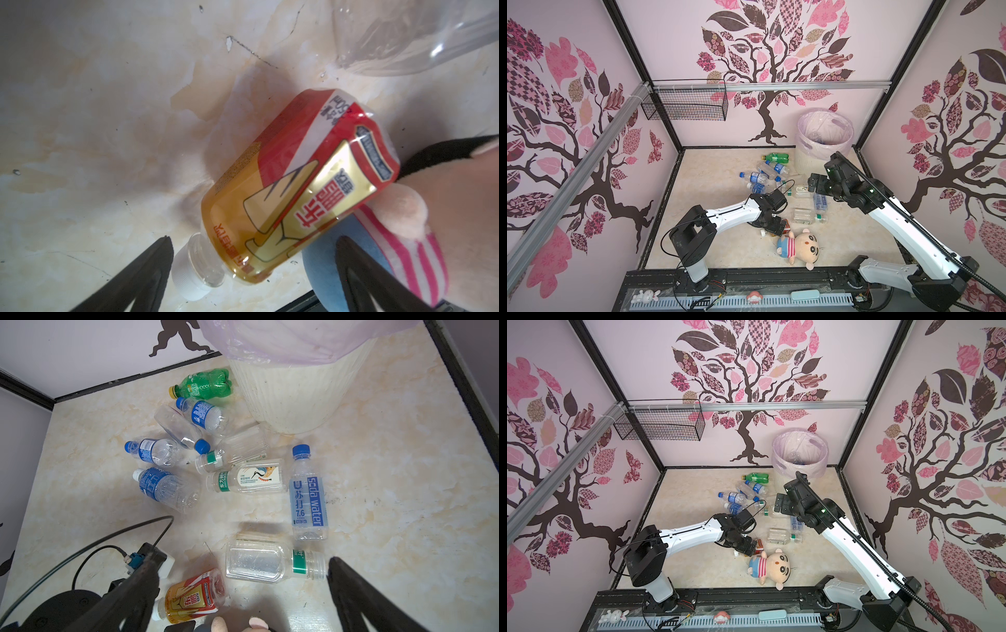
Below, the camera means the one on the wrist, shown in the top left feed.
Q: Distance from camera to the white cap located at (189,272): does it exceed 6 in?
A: no
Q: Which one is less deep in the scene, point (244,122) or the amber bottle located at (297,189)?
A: The amber bottle located at (297,189), it seems.
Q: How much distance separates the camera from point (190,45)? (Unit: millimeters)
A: Somewhere near 99 mm.
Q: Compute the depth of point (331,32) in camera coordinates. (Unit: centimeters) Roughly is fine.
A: About 11 cm from the camera.
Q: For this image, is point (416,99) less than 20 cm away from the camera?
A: yes
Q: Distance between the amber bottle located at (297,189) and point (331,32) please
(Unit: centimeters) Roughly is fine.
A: Close to 10 cm.
